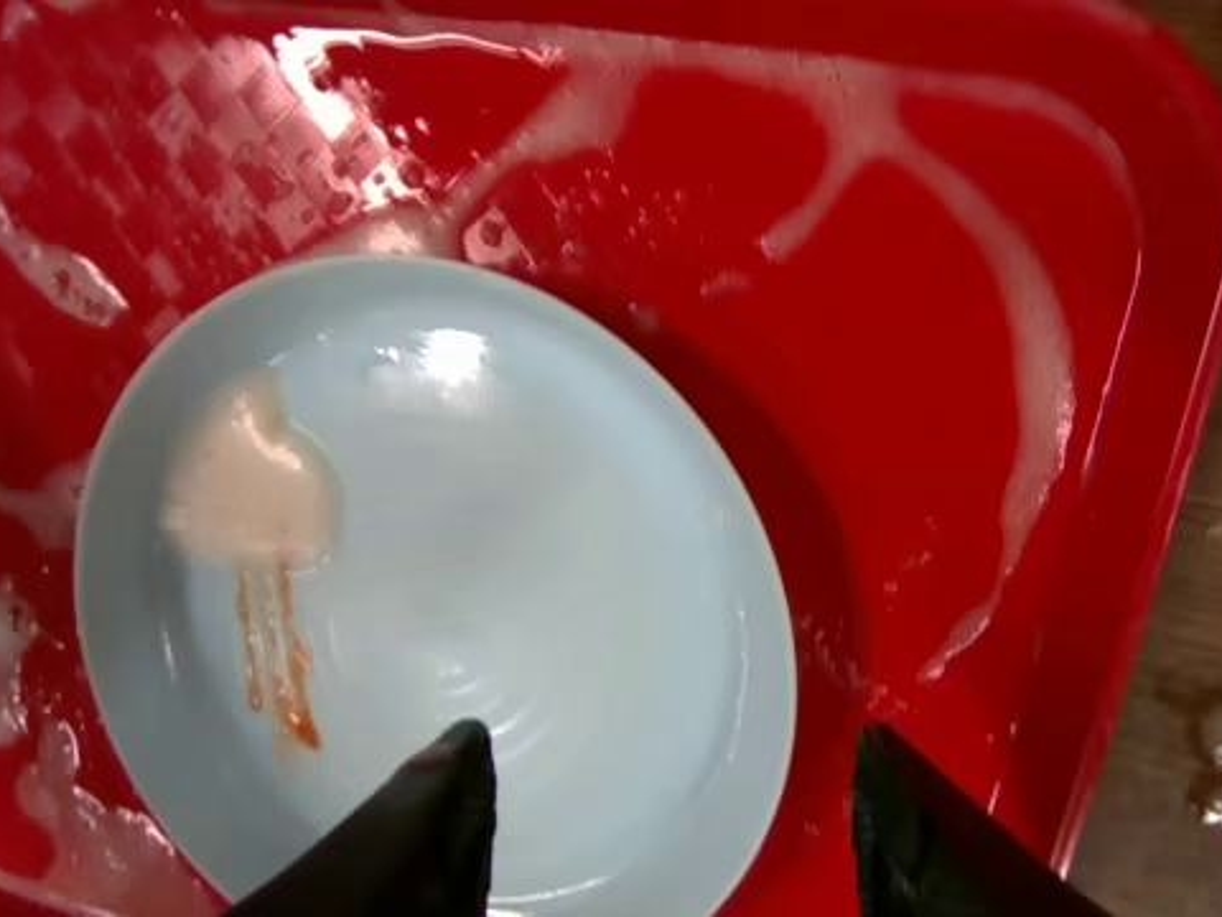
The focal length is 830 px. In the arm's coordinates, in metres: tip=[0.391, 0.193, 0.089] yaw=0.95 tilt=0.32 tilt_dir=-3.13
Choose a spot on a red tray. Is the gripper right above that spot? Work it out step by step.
Red tray: pixel (910, 245)
Spot straight below the gripper: (757, 538)
Gap right in the image ≈ 0.030 m
Gap up in the image ≈ 0.065 m
Image right, in the arm's axes = (cos(yaw), sin(yaw)) = (cos(0.95), sin(0.95)) = (0.582, 0.813)
Image up, in the arm's axes = (-sin(yaw), cos(yaw)) = (-0.813, 0.582)
Move = gap right × image right + gap up × image up = 0.030 × (0.582, 0.813) + 0.065 × (-0.813, 0.582) = (-0.035, 0.062) m
Goal = tip + move = (0.391, 0.193) + (-0.035, 0.062) = (0.356, 0.255) m
Length of the move = √((-0.035)² + 0.062²) = 0.071 m
Lined up (within 0.02 m)? 0.071 ≥ 0.02, so no
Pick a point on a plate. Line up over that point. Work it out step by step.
Plate: pixel (540, 597)
Spot straight below the gripper: (757, 538)
Gap right in the image ≈ -0.053 m
Gap up in the image ≈ -0.020 m
Image right, in the arm's axes = (cos(yaw), sin(yaw)) = (cos(0.95), sin(0.95)) = (0.582, 0.813)
Image up, in the arm's axes = (-sin(yaw), cos(yaw)) = (-0.813, 0.582)
Move = gap right × image right + gap up × image up = -0.053 × (0.582, 0.813) + (-0.020) × (-0.813, 0.582) = (-0.015, -0.055) m
Goal = tip + move = (0.391, 0.193) + (-0.015, -0.055) = (0.376, 0.138) m
Length of the move = √((-0.015)² + (-0.055)²) = 0.057 m
Lined up before the move (within 0.02 m)? 0.057 ≥ 0.02, so no
